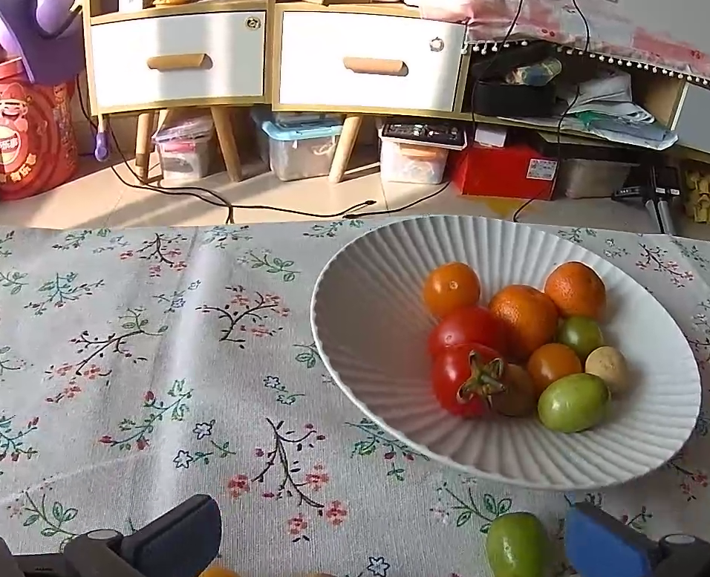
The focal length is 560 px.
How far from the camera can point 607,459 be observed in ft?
0.698

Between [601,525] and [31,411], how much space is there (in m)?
0.269

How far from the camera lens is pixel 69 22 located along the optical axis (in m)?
0.953

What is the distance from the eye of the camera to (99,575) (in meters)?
0.074

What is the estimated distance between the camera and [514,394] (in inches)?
9.85

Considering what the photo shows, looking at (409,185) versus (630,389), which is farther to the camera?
(409,185)

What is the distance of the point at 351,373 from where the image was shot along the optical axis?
0.235m

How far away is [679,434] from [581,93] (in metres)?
1.088

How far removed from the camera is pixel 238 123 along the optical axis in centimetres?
114.9

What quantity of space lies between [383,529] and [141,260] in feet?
0.815

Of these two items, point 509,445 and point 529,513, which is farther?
point 509,445

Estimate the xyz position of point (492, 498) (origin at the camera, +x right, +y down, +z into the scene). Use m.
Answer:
(0.060, 0.092, 0.226)

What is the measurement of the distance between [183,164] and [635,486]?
1.134m

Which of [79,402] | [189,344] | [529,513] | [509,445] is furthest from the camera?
[189,344]

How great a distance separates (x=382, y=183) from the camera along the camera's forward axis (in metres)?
1.220

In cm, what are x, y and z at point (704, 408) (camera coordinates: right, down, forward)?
(21.1, 6.6, 28.1)

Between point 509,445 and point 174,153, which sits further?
point 174,153

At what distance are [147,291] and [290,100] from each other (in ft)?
2.699

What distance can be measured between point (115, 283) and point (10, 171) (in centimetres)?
102.3

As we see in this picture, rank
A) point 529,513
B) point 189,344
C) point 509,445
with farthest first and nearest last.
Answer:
point 189,344 > point 509,445 > point 529,513

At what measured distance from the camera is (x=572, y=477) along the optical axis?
196mm

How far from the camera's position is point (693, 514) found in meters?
0.219

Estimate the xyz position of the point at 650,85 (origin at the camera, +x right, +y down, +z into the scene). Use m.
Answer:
(0.690, -0.518, 1.133)
